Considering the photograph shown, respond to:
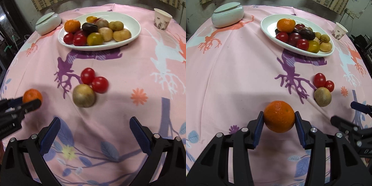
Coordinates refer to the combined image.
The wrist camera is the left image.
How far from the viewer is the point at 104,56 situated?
0.628 ft

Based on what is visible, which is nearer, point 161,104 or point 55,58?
point 161,104

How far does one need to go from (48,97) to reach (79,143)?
12.2 centimetres

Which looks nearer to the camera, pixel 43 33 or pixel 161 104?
pixel 161 104

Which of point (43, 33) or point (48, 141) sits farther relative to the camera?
point (43, 33)

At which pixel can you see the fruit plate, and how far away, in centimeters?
(132, 32), 19.0 centimeters

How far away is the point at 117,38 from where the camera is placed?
0.565 feet

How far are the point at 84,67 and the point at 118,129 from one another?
0.145 m

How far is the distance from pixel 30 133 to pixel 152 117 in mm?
274

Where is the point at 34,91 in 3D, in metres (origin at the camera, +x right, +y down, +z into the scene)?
(-0.117, -0.003, 0.146)

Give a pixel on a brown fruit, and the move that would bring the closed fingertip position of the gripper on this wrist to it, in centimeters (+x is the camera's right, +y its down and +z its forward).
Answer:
[84,95], offset (-2.0, -3.3, 1.2)

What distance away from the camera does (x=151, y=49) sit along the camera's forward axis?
0.569 feet

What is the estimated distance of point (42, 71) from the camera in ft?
0.719

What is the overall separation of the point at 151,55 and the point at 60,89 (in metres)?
0.233

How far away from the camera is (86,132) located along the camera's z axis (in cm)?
14.5

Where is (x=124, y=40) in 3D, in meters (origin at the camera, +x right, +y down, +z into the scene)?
(0.072, -0.121, 0.166)

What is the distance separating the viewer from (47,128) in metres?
0.081

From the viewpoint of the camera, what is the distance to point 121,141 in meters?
0.128

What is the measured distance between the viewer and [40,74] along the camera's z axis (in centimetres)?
21.6
